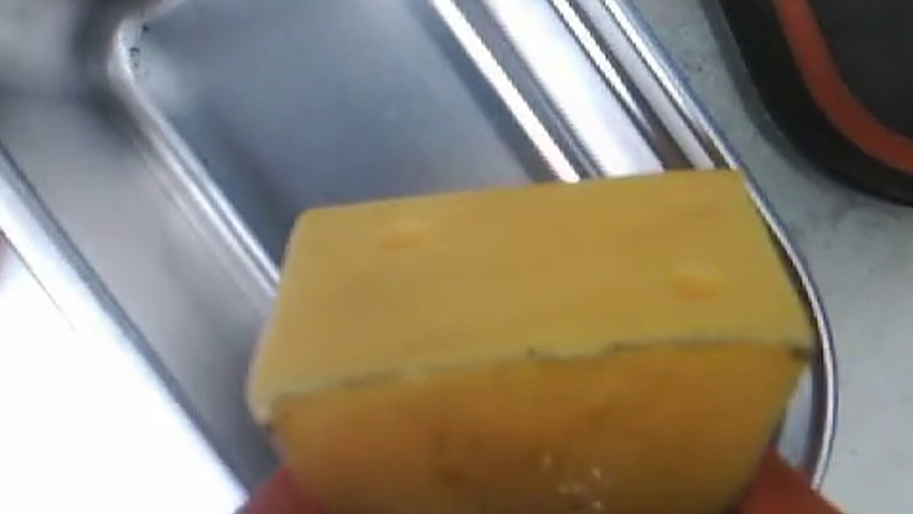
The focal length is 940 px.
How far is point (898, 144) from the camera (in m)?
0.182
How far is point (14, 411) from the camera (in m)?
0.188
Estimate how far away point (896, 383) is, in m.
0.197
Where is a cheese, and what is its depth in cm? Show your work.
Pixel: (543, 352)
Edge pixels: (296, 474), (770, 432)
Apparent size = √((770 - 296)² + (474 - 432)²) = 476 px
Physical size ≈ 4.2 cm
Depth = focal length · physical size / apparent size = 940 · 4.2 / 476 = 8.3 cm
